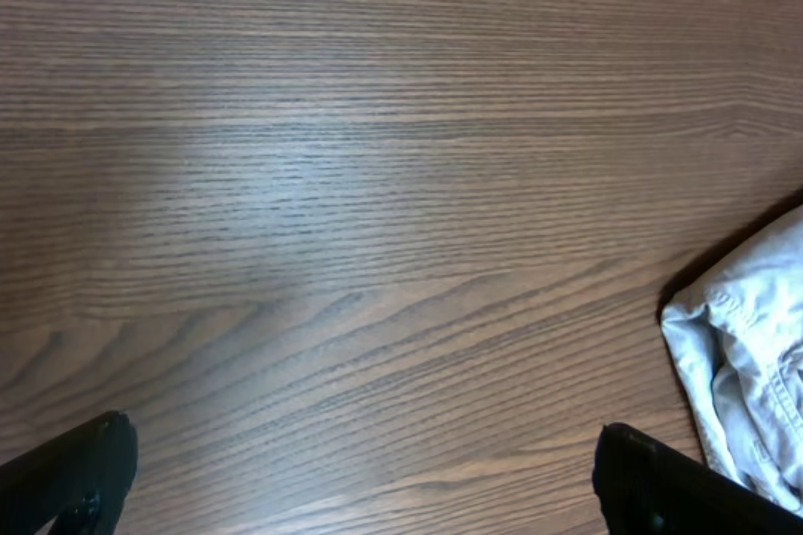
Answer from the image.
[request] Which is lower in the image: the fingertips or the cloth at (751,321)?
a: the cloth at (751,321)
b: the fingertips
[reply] b
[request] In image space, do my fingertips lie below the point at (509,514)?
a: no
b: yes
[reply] a
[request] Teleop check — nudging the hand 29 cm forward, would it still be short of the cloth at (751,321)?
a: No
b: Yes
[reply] a
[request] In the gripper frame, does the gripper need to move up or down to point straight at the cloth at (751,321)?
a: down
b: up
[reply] a
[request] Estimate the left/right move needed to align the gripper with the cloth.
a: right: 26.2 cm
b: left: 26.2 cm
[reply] a
